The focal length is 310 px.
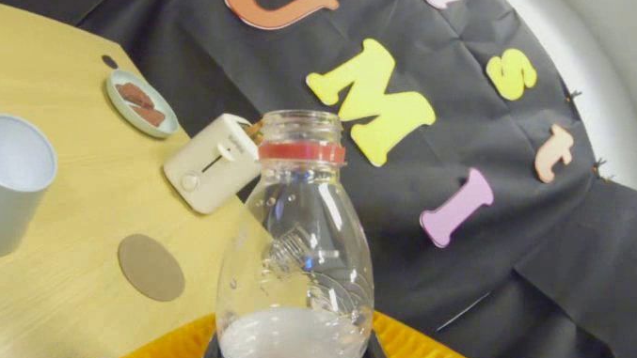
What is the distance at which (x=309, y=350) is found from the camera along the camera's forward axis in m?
0.090

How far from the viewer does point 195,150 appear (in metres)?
0.488

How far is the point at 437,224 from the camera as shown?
93.1cm

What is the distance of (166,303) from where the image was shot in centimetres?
30.4

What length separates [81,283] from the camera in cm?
22.2

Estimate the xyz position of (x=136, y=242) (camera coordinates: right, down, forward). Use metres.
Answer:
(-0.234, 0.093, 0.341)

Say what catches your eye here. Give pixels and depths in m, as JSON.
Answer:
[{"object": "bottle", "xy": [294, 297], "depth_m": 0.094}]

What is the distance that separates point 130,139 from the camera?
51.9 centimetres

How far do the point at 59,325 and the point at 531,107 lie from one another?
4.673 ft

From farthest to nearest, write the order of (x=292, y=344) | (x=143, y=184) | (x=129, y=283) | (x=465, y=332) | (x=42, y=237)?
(x=465, y=332), (x=143, y=184), (x=129, y=283), (x=42, y=237), (x=292, y=344)

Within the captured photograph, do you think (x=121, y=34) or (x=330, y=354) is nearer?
(x=330, y=354)

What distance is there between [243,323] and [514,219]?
45.89 inches

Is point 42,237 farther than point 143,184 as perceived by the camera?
No

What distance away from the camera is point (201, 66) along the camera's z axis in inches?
30.59

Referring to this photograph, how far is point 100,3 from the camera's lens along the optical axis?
659mm

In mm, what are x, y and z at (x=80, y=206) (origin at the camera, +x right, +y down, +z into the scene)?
(-291, 34, 296)

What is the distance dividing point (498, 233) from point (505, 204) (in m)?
0.125

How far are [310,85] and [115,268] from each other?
727 millimetres
